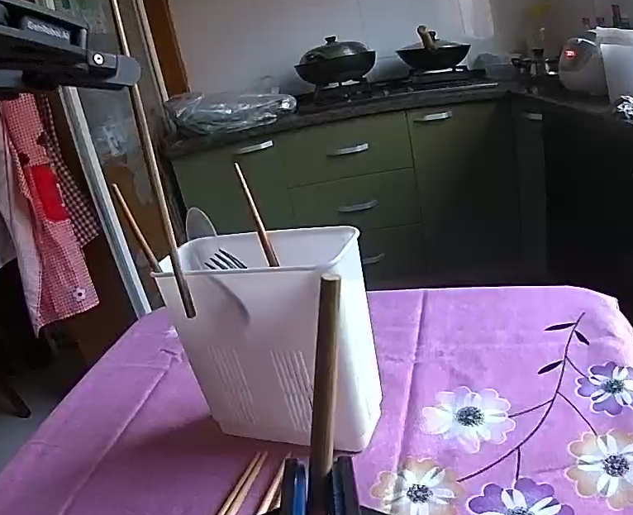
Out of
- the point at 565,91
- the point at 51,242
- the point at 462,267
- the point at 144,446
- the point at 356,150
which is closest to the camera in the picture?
the point at 144,446

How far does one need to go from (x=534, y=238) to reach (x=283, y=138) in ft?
3.215

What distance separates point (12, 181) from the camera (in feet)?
3.948

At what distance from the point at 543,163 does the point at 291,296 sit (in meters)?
1.488

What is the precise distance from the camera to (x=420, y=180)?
1.862m

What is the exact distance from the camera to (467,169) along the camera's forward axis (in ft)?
6.019

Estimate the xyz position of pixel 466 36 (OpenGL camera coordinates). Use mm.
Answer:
(679, 1047, -2138)

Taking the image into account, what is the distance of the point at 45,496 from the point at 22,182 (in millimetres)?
1075

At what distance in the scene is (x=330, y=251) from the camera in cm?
34.5

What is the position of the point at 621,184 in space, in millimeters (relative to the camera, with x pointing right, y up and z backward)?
(726, 207, -1067)

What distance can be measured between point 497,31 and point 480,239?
1.039 m

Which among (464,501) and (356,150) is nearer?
(464,501)

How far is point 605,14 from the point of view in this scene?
5.351 feet

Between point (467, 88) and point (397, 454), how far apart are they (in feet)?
5.599

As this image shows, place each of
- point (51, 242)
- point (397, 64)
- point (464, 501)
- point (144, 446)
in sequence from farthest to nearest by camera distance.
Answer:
1. point (397, 64)
2. point (51, 242)
3. point (144, 446)
4. point (464, 501)

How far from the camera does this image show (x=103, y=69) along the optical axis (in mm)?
249

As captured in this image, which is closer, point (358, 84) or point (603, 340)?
point (603, 340)

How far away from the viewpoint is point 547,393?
0.372 meters

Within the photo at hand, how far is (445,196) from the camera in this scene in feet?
6.176

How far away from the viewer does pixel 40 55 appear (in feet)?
0.630

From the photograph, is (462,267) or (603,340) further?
(462,267)

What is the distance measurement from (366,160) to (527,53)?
39.40 inches

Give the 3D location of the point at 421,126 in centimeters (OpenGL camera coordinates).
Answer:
(37.6, 48.5, -178.4)
